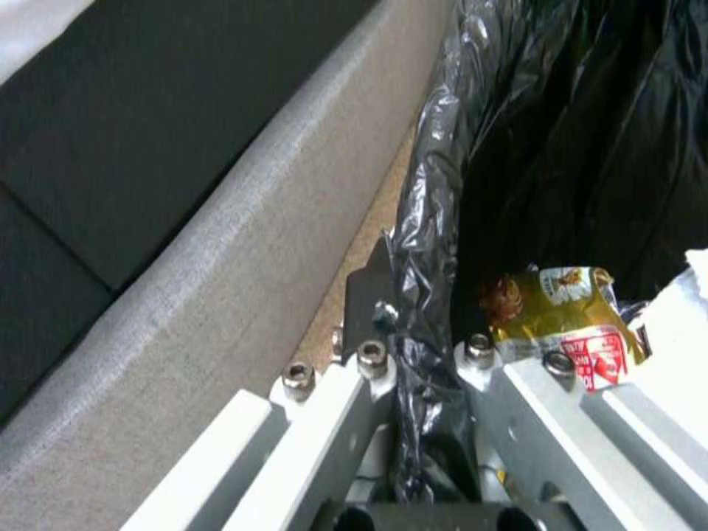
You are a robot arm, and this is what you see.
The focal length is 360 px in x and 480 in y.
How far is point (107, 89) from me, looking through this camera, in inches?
Estimated at 9.1 inches.
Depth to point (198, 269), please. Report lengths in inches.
11.2 inches, roughly.
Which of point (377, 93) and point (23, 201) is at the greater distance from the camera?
Point (377, 93).
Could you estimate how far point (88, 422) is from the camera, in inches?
Roughly 10.1 inches.
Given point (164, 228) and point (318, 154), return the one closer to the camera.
Point (164, 228) is closer to the camera.
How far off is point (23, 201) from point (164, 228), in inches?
Looks like 3.3 inches.
